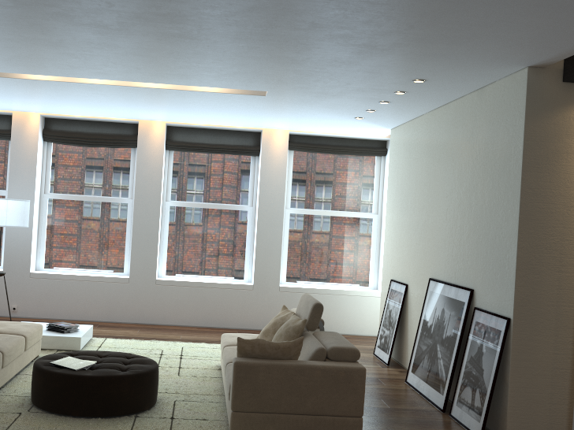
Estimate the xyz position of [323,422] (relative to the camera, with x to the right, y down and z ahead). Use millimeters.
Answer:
(272, 1552, 5249)

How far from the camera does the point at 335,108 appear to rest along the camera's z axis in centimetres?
816

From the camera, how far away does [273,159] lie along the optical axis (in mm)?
10465

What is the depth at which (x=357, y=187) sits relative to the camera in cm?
1100

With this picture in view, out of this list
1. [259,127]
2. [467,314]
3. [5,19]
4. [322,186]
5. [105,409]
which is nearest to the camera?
[5,19]

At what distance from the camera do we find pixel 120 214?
10.5m

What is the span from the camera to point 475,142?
6681 mm

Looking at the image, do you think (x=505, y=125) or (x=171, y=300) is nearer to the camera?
(x=505, y=125)

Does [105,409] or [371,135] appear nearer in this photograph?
[105,409]

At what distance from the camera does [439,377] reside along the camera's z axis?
6.73 metres

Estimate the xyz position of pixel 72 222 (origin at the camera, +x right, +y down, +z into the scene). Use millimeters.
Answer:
(-3248, 114, 10427)

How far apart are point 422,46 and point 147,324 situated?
6524 mm

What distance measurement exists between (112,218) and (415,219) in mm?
4679

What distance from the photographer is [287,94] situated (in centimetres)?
741

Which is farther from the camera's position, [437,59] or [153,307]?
[153,307]

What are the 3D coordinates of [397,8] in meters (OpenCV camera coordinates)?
(0.68, -1.27, 4.34)

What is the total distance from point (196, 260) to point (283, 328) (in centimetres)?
466

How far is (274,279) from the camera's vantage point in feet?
34.3

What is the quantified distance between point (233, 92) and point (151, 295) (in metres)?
3.95

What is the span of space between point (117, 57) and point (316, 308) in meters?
2.83

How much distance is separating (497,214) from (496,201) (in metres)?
0.12

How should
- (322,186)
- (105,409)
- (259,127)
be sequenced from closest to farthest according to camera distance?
1. (105,409)
2. (259,127)
3. (322,186)

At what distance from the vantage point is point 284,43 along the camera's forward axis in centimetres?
532
